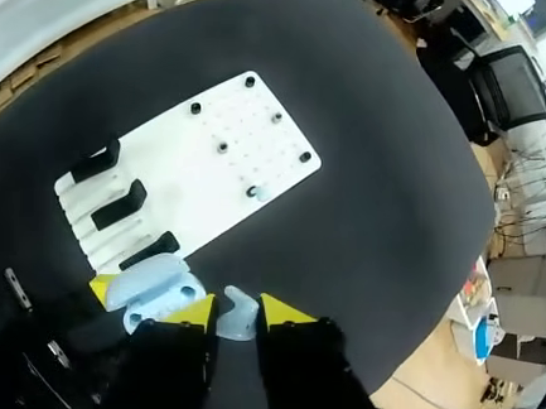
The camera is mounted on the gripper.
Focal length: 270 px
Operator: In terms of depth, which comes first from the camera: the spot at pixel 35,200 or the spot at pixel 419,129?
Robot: the spot at pixel 35,200
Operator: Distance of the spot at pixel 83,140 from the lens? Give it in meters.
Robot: about 0.259 metres
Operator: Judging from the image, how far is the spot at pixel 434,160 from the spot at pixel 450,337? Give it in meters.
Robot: about 1.458 metres
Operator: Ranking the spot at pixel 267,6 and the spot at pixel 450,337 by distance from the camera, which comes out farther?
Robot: the spot at pixel 450,337
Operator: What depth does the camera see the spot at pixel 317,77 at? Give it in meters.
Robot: about 0.362 metres
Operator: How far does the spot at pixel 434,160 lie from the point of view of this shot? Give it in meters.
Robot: about 0.406 metres
